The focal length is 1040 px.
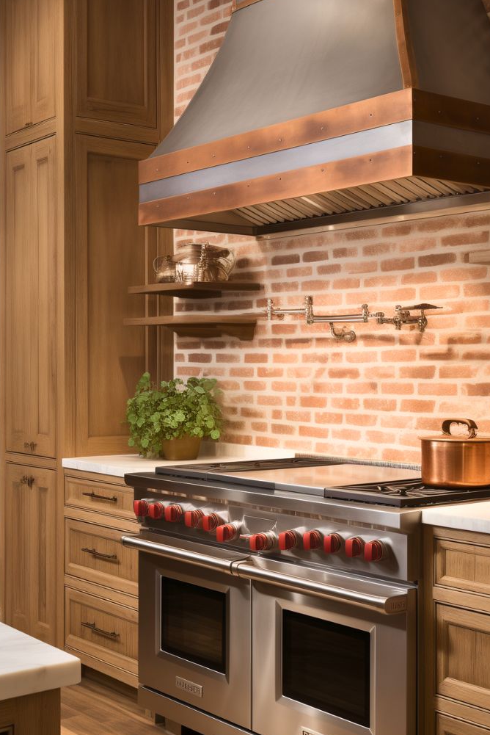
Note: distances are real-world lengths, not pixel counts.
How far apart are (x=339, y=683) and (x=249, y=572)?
45 centimetres

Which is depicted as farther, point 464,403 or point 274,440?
point 274,440

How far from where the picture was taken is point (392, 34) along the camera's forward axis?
9.93 feet

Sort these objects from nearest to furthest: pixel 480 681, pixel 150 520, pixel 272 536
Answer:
pixel 480 681 < pixel 272 536 < pixel 150 520

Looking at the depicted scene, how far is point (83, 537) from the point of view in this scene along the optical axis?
167 inches

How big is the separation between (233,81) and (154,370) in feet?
5.08

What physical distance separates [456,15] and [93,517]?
7.62 ft

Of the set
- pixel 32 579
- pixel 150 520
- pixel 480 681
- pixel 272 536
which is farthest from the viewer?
pixel 32 579

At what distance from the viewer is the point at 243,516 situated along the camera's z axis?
3.25 m

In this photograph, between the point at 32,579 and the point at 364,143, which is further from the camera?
the point at 32,579

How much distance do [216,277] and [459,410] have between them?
4.31 ft

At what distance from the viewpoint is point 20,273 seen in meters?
4.82

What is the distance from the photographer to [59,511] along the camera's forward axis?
174 inches

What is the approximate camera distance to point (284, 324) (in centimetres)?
417

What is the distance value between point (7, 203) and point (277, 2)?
1.87m

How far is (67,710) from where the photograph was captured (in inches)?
154

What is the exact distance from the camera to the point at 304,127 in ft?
10.3

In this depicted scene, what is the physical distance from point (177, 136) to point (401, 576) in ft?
6.30

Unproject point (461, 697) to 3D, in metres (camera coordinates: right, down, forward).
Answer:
(0.55, 0.83, 2.59)

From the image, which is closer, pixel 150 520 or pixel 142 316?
pixel 150 520

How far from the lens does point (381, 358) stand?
369cm

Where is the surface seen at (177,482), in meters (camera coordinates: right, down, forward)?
(-0.23, 0.39, 3.56)

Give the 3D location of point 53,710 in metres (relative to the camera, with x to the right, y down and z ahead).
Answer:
(-0.24, 0.43, 1.32)
